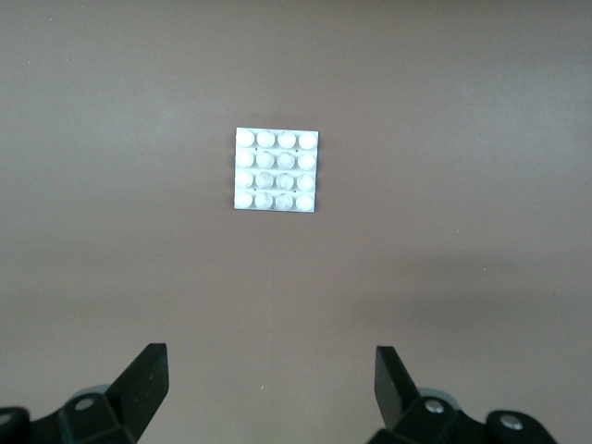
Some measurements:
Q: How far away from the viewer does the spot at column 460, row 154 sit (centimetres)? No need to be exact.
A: 56 centimetres
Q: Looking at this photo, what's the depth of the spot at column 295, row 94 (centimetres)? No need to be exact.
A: 55 centimetres
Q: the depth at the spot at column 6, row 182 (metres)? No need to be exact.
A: 0.58 metres
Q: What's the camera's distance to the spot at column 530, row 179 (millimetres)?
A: 562 millimetres
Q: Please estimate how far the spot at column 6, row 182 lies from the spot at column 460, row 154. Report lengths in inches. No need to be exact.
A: 29 inches
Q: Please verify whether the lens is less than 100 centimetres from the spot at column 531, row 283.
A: Yes
